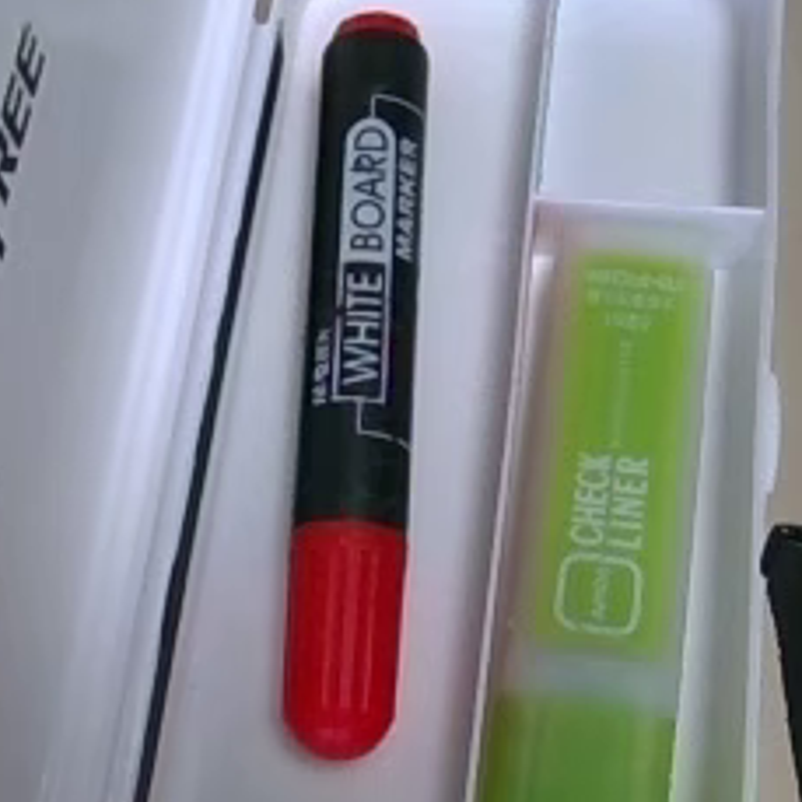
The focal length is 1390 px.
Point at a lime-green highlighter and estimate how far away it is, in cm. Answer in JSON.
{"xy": [576, 765], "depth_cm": 18.9}
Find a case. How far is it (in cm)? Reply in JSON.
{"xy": [15, 246], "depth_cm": 18.6}
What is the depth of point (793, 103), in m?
0.240
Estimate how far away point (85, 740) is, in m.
0.198
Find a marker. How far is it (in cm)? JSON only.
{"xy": [348, 495], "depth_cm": 20.6}
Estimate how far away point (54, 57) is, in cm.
19.5
